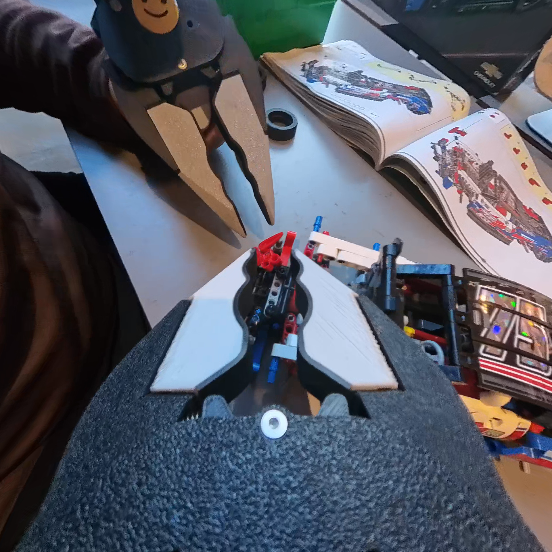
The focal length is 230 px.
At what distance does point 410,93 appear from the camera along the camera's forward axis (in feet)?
1.01

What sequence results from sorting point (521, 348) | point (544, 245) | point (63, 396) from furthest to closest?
1. point (544, 245)
2. point (63, 396)
3. point (521, 348)

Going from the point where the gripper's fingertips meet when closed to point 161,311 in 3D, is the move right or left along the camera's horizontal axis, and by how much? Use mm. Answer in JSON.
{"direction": "left", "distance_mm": 89}

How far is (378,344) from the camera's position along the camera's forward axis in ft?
0.25

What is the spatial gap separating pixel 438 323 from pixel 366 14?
67.3cm

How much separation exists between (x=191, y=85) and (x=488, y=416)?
0.931ft

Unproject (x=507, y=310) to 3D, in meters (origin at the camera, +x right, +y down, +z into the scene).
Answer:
(0.141, 0.021, 0.141)

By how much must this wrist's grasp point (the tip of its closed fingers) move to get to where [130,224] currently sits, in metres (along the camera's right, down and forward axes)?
(-0.131, -0.032, 0.056)

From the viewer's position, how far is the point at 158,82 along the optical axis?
147mm

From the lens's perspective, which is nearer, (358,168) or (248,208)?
(248,208)

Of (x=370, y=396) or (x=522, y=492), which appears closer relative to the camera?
(x=370, y=396)

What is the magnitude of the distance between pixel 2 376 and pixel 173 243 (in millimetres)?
142

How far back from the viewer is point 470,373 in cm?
12.6

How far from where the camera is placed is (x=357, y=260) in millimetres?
169

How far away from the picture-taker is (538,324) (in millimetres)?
141

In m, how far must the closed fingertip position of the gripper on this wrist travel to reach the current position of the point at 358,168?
0.20

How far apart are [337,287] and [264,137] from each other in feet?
0.43

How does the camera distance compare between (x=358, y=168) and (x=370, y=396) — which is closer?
(x=370, y=396)

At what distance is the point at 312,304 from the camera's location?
0.303 feet

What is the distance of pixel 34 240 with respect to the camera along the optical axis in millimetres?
187

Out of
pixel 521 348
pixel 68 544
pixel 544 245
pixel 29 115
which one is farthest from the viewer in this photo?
pixel 29 115

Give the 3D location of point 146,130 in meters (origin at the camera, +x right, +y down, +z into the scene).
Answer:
(-0.085, -0.095, 0.151)

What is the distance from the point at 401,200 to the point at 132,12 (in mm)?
276

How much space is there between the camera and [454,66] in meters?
0.44

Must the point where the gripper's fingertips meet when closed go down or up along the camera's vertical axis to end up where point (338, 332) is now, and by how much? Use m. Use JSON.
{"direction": "down", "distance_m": 0.034}

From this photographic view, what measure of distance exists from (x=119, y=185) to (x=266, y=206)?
0.508 feet

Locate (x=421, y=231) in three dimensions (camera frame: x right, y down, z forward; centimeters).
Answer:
(16.1, -4.9, 25.5)
